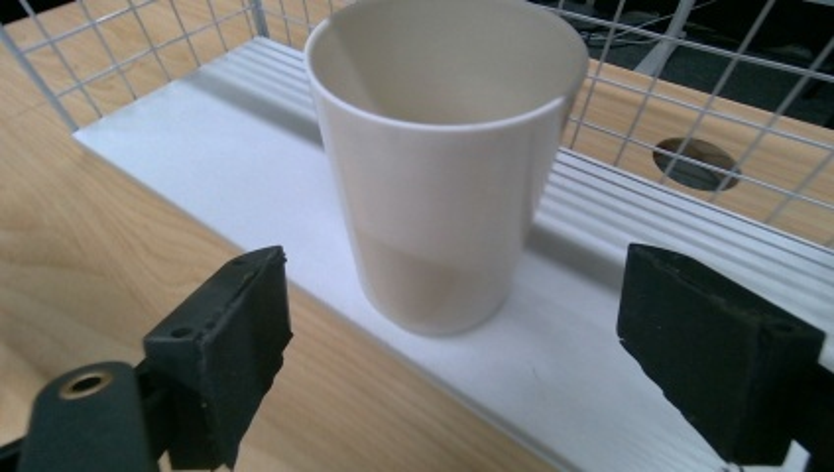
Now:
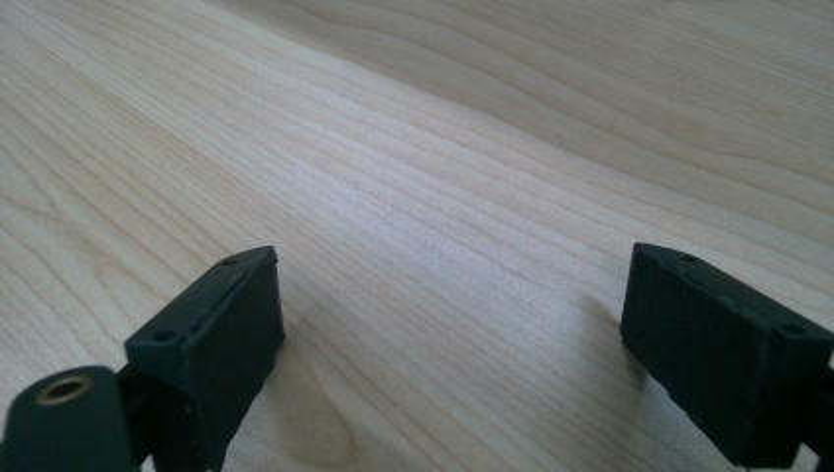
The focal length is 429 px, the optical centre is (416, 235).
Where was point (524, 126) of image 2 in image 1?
out of view
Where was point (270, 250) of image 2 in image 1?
on the gripper
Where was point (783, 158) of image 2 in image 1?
out of view
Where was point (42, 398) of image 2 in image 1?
on the gripper
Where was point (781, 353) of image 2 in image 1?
on the gripper
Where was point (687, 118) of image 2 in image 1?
out of view
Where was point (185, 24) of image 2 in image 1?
out of view
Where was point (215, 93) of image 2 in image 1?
out of view
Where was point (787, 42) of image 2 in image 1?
out of view
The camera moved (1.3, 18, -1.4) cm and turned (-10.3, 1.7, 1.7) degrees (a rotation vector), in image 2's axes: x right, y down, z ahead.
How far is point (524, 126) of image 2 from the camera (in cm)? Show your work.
In image 1: out of view, so can't triangulate
Depth ≈ 13.2 cm
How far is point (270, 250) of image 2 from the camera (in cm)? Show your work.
In image 1: it moves with the camera, so can't triangulate
Depth ≈ 8.3 cm
